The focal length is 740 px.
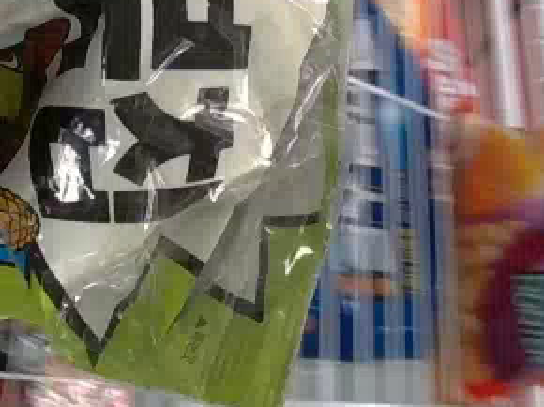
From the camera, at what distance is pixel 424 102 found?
1.558 feet

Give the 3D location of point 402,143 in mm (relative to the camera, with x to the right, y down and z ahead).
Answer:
(79, -38, 466)

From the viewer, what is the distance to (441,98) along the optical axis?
1.579 feet

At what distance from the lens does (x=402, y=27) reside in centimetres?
47.6

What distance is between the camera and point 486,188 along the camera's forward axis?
1.334 ft

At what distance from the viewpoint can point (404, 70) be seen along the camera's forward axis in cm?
47.1

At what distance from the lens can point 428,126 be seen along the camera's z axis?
472 mm

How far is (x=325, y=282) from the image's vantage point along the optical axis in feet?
1.49

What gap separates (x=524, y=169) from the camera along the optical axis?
15.55 inches

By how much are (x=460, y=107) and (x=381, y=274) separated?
0.400 ft

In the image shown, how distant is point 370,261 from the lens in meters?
0.46

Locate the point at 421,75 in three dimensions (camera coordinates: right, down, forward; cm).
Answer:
(9.4, -8.2, 47.7)

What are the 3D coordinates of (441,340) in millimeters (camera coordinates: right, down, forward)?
(96, 77, 452)
